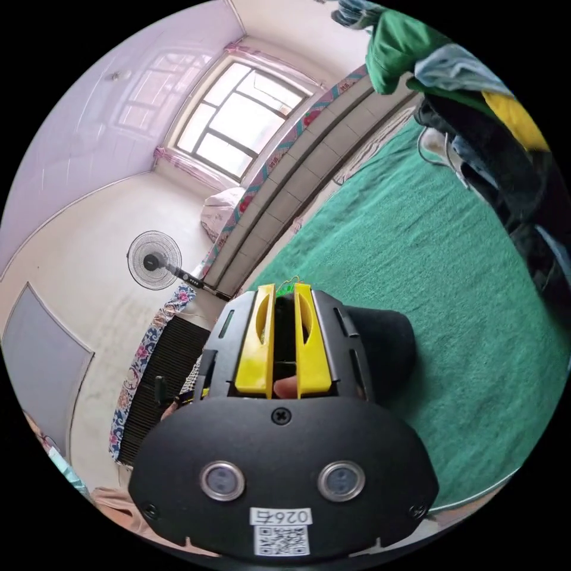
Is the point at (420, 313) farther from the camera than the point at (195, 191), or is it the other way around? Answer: the point at (195, 191)
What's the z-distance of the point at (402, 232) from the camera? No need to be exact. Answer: approx. 0.3 meters
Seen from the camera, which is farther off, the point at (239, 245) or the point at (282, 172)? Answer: the point at (239, 245)
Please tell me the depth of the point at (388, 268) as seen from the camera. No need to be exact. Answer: approx. 0.3 meters
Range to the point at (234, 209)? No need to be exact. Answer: approx. 1.6 meters
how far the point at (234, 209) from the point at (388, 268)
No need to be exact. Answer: approx. 1.8 meters
